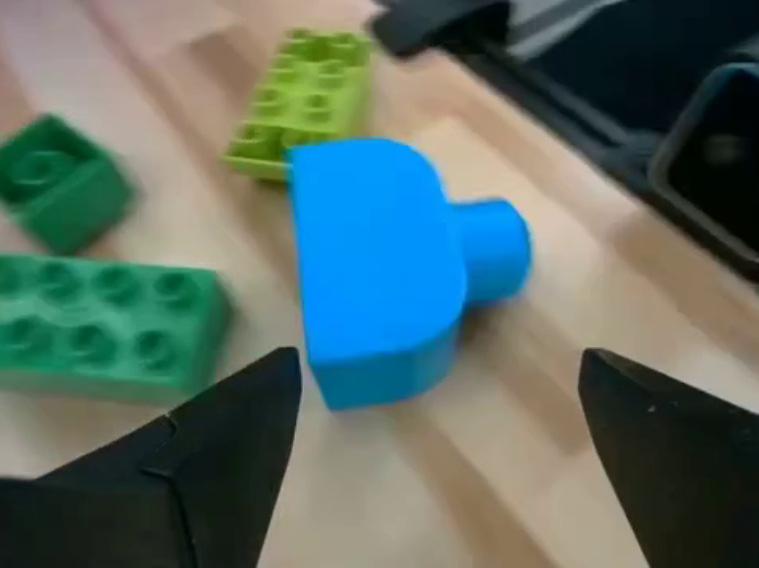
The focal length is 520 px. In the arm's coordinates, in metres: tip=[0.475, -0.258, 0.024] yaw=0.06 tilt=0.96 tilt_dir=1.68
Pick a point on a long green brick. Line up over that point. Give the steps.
Long green brick: at (85, 325)
Going straight down, the gripper lands at: (447, 421)
Gap right in the image ≈ -0.084 m
Gap up in the image ≈ 0.015 m
Image right, in the arm's axes = (cos(yaw), sin(yaw)) = (cos(0.06), sin(0.06)) = (0.998, 0.060)
Image up, in the arm's axes = (-sin(yaw), cos(yaw)) = (-0.060, 0.998)
Move = gap right × image right + gap up × image up = -0.084 × (0.998, 0.060) + 0.015 × (-0.060, 0.998) = (-0.085, 0.010) m
Target = tip + move = (0.475, -0.258) + (-0.085, 0.010) = (0.390, -0.248) m
Distance to move = √((-0.085)² + 0.010²) = 0.086 m
Lined up before the move (within 0.02 m)? 0.086 ≥ 0.02, so no
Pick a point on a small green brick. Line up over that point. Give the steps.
Small green brick: at (48, 181)
Going straight down, the gripper lands at: (447, 421)
Gap right in the image ≈ -0.110 m
Gap up in the image ≈ 0.063 m
Image right, in the arm's axes = (cos(yaw), sin(yaw)) = (cos(0.06), sin(0.06)) = (0.998, 0.060)
Image up, in the arm's axes = (-sin(yaw), cos(yaw)) = (-0.060, 0.998)
Move = gap right × image right + gap up × image up = -0.110 × (0.998, 0.060) + 0.063 × (-0.060, 0.998) = (-0.114, 0.056) m
Target = tip + move = (0.475, -0.258) + (-0.114, 0.056) = (0.361, -0.202) m
Distance to move = √((-0.114)² + 0.056²) = 0.127 m
Lined up before the move (within 0.02 m)? 0.127 ≥ 0.02, so no
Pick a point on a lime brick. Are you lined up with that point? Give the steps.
Lime brick: at (298, 96)
Going straight down, the gripper lands at: (447, 421)
Gap right in the image ≈ -0.043 m
Gap up in the image ≈ 0.100 m
Image right, in the arm's axes = (cos(yaw), sin(yaw)) = (cos(0.06), sin(0.06)) = (0.998, 0.060)
Image up, in the arm's axes = (-sin(yaw), cos(yaw)) = (-0.060, 0.998)
Move = gap right × image right + gap up × image up = -0.043 × (0.998, 0.060) + 0.100 × (-0.060, 0.998) = (-0.049, 0.097) m
Target = tip + move = (0.475, -0.258) + (-0.049, 0.097) = (0.426, -0.161) m
Distance to move = √((-0.049)² + 0.097²) = 0.109 m
Lined up (within 0.02 m)? 0.109 ≥ 0.02, so no
